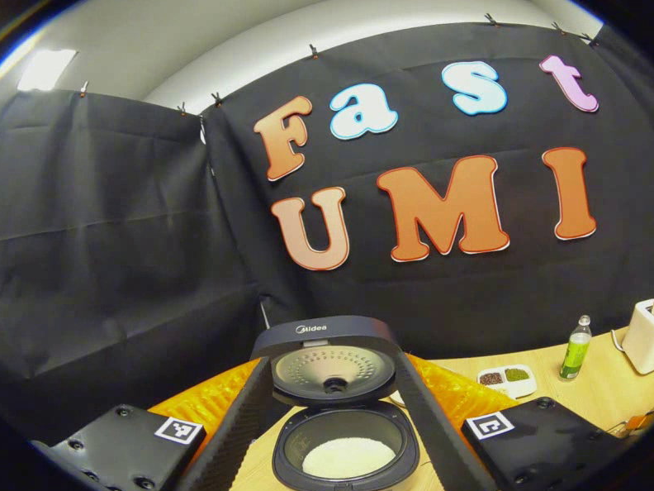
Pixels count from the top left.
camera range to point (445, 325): 28.7 in
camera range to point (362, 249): 33.5 in
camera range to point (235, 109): 41.9 in
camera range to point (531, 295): 22.0 in
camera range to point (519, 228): 22.5 in
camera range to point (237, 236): 44.9 in
